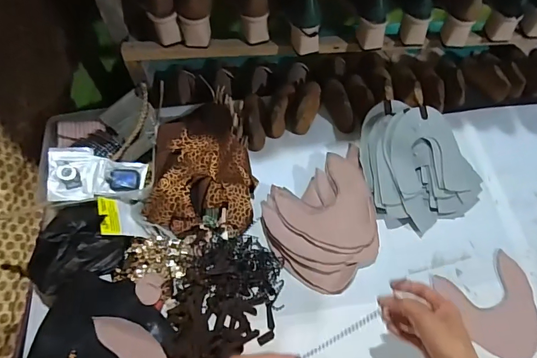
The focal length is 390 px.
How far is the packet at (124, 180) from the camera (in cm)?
70.9
